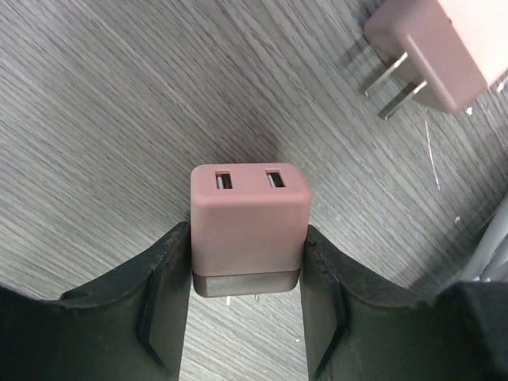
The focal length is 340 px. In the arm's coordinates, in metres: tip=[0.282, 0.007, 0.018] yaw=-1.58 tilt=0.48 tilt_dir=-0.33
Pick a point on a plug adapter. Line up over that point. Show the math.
Plug adapter: at (451, 43)
Where the gripper would land: (243, 233)
Gap right in the image ≈ 0.060 m
Gap up in the image ≈ 0.077 m
Image right, in the arm's axes = (cos(yaw), sin(yaw)) = (cos(-1.58), sin(-1.58)) = (-0.009, -1.000)
Image up, in the arm's axes = (-sin(yaw), cos(yaw)) = (1.000, -0.009)
Move = gap right × image right + gap up × image up = 0.060 × (-0.009, -1.000) + 0.077 × (1.000, -0.009) = (0.076, -0.061) m
Target = tip + move = (0.282, 0.007) + (0.076, -0.061) = (0.358, -0.054) m
Distance to move = √(0.076² + (-0.061)²) = 0.097 m
Already lined up (within 0.02 m)? 0.097 ≥ 0.02, so no
